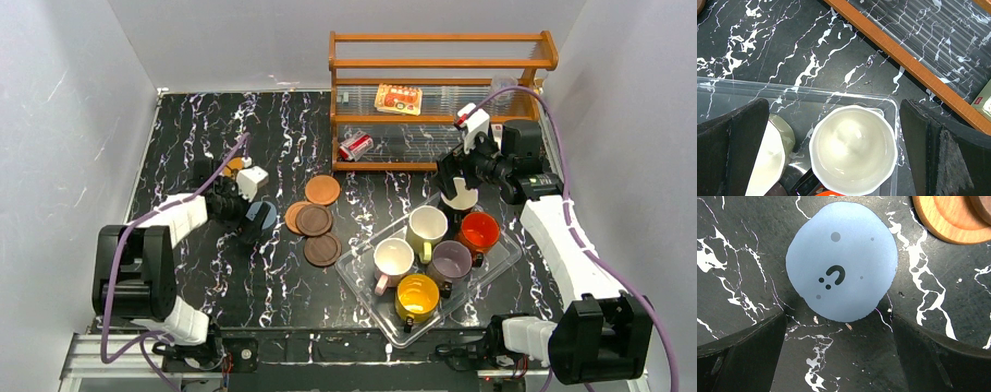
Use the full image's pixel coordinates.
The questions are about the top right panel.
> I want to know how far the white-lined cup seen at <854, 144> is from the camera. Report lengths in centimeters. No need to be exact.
Roughly 23 centimeters from the viewpoint.
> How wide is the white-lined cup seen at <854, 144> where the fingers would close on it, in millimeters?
Best guess: 82 millimeters.
